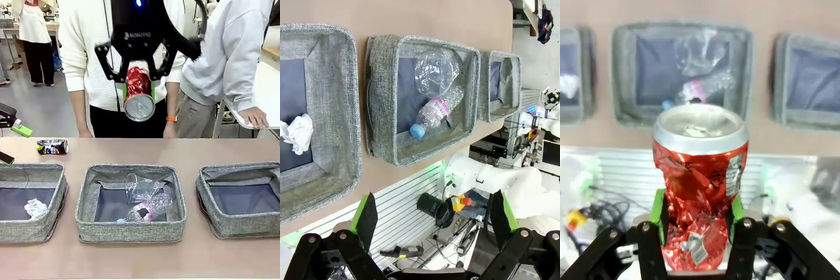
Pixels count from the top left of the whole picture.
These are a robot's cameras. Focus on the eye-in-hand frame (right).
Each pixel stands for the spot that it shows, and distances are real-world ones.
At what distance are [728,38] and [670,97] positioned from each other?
188 mm

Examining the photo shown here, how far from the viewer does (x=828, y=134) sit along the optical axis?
0.565 metres

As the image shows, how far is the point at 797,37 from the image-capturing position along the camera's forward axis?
39.2cm

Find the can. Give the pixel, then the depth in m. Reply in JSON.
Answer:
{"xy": [699, 169], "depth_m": 0.103}

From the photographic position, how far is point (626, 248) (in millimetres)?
93

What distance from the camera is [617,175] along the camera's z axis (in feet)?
2.385

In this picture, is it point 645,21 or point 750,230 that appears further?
point 645,21

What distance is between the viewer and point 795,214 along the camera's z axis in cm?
60.0

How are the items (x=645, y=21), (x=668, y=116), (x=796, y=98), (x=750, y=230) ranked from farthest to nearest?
(x=796, y=98)
(x=645, y=21)
(x=668, y=116)
(x=750, y=230)

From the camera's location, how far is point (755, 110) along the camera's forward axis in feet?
1.713

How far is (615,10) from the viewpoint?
0.400 m

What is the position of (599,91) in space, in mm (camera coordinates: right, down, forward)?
(-241, -118, 473)

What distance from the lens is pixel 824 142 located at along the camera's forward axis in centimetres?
57.3

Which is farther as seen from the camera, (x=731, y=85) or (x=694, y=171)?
(x=731, y=85)

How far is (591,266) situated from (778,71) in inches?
18.87

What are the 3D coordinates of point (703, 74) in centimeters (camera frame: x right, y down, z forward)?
(0.7, -14.0, 44.3)

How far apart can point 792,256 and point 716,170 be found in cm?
5.7

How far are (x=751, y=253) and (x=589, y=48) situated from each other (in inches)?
19.25
